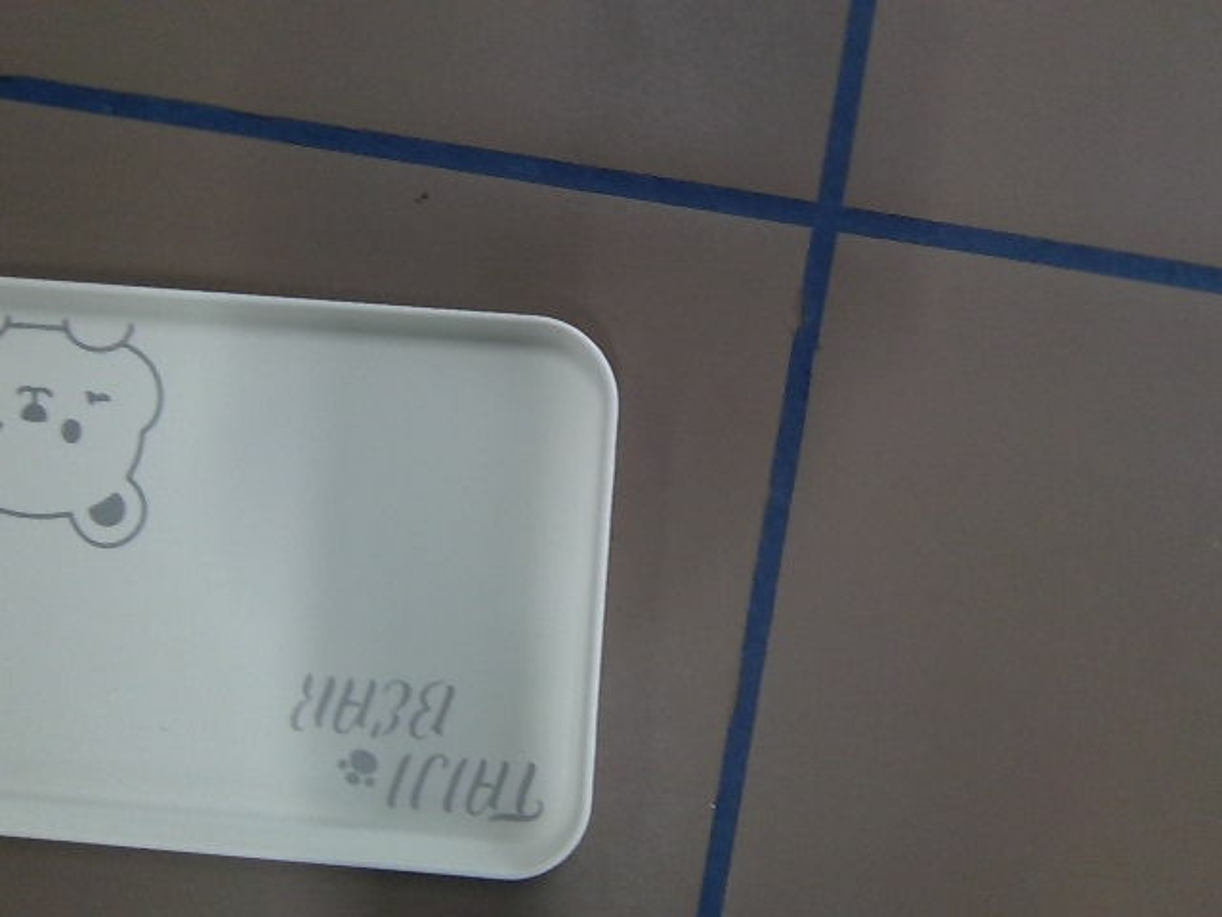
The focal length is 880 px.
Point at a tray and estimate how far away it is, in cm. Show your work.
Location: (302, 526)
Endpoints: (273, 857), (313, 301)
Apparent size = sqrt((313 - 273)^2 + (857 - 301)^2) = 557 px
Real size ≈ 22.7 cm
Depth = focal length * real size / apparent size = 880 * 22.7 / 557 = 35.9 cm
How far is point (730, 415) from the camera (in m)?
0.35
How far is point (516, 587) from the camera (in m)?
0.36
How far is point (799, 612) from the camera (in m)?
0.36
